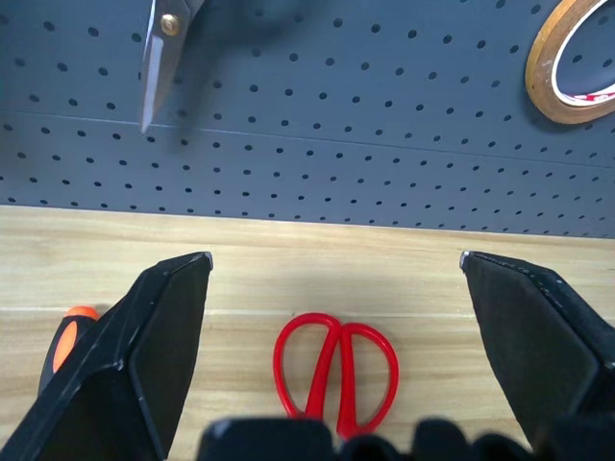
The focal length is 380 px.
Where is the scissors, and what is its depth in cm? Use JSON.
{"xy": [340, 333], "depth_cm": 27.6}
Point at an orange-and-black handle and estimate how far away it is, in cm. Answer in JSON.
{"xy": [80, 317], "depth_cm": 23.9}
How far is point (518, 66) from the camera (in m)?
0.256
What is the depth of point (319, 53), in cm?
24.1
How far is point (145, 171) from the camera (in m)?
0.304
